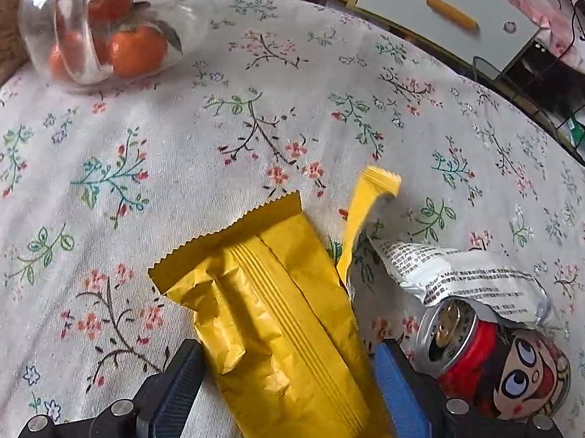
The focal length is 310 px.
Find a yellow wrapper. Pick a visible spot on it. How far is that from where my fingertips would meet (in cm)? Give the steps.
Where the fingertips would meet: pixel (292, 344), depth ≈ 13.1 cm
Yellow wrapper: pixel (276, 329), depth ≈ 10.6 cm
Ahead = object depth - fingertip depth = 10.6 - 13.1 = -2.5 cm
Right of the fingertips ≈ -0.5 cm
Down from the fingertips ≈ -1.2 cm
Total distance = √(ahead² + right² + down²) = √((-2.5)² + (-0.5)² + (-1.2)²) = 2.8 cm
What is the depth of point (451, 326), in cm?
10.8
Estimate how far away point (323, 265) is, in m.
0.12
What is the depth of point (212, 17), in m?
0.17
